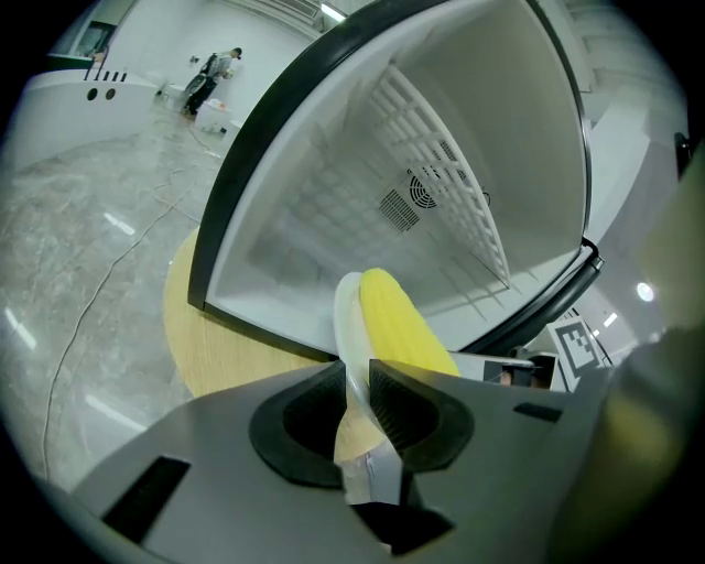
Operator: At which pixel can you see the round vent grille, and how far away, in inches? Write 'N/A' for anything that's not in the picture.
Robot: (421, 195), 11 inches
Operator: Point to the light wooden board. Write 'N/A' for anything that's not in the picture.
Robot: (209, 342)
